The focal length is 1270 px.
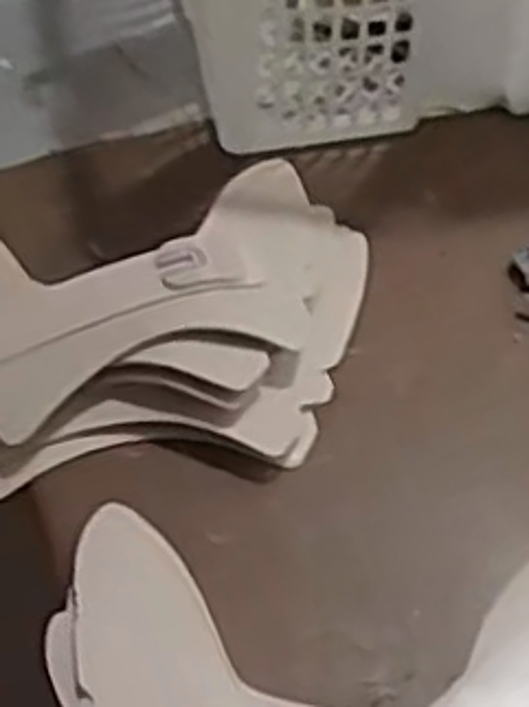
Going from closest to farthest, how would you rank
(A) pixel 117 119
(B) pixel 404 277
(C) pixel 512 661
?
(C) pixel 512 661, (B) pixel 404 277, (A) pixel 117 119

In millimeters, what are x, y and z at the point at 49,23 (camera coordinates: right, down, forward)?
(-127, -195, 762)

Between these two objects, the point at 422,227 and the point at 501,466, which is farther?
the point at 422,227

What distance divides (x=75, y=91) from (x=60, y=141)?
3.2cm

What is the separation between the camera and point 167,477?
0.563 m

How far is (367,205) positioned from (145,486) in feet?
0.662

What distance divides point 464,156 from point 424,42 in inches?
2.59

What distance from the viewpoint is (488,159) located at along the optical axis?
2.235 feet

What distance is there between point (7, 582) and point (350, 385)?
0.741 metres

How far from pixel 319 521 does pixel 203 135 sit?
0.240m

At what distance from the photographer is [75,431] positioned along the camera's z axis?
56.5 centimetres

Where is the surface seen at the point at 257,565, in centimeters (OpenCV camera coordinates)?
(-0.3, 9.0, 53.5)

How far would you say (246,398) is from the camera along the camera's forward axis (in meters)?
0.553

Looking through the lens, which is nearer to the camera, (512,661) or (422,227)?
(512,661)

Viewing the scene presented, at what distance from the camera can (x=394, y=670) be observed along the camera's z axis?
0.504 metres

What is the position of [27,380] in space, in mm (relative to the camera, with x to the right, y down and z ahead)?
(-106, 12, 565)

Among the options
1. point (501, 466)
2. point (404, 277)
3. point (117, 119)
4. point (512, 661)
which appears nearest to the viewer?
point (512, 661)

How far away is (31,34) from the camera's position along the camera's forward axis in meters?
0.740

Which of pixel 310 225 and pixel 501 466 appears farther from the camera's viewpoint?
pixel 310 225

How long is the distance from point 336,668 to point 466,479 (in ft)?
0.360

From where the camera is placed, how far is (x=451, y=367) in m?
0.598

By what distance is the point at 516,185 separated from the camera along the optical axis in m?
0.669

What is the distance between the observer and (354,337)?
23.68 inches
